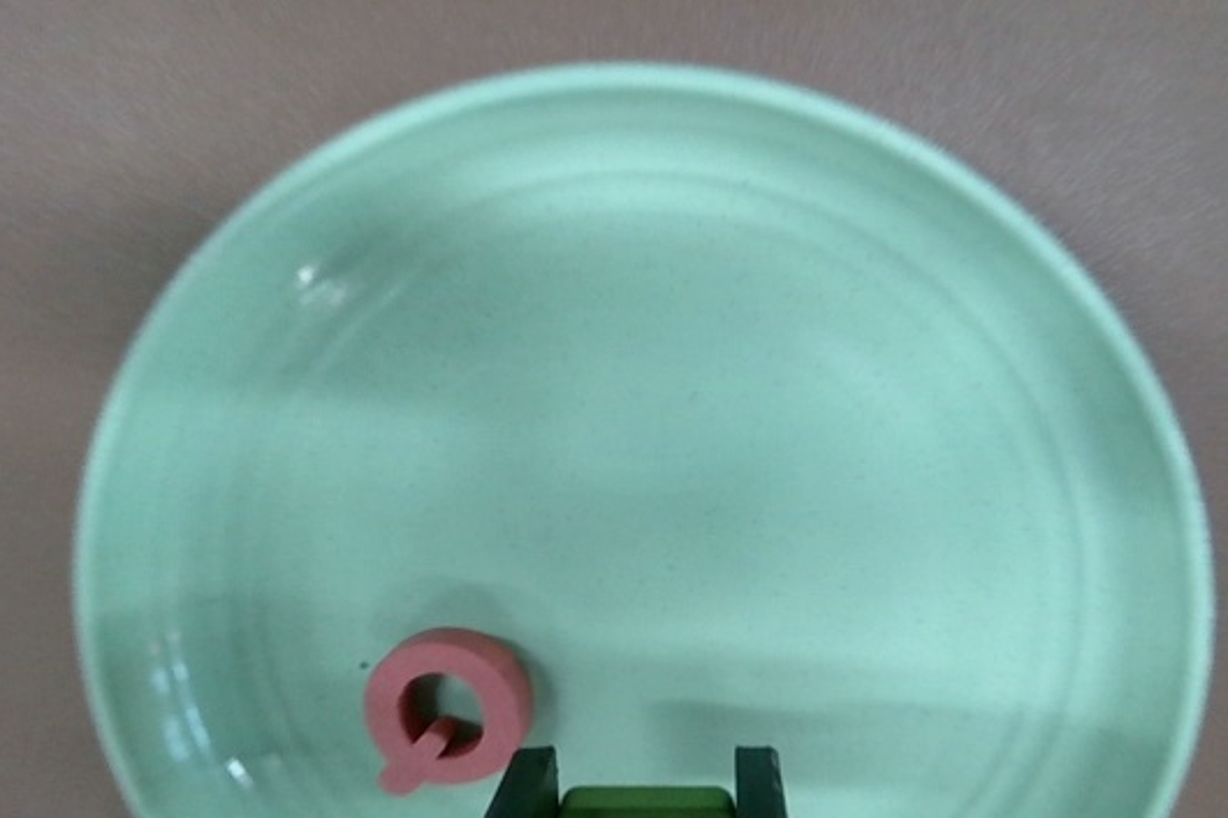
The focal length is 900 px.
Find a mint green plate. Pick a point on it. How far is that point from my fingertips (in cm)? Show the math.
Where the fingertips would meet: at (643, 796), depth ≈ 16.4 cm
Mint green plate: at (881, 376), depth ≈ 16.4 cm
Ahead = object depth - fingertip depth = 16.4 - 16.4 = 0.0 cm
Right of the fingertips ≈ 4.4 cm
Down from the fingertips ≈ -7.7 cm
Total distance = sqrt(ahead^2 + right^2 + down^2) = sqrt(0.0^2 + 4.4^2 + (-7.7)^2) = 8.9 cm
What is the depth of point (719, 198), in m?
0.155
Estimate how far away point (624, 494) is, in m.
0.172
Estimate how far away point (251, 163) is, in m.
0.163
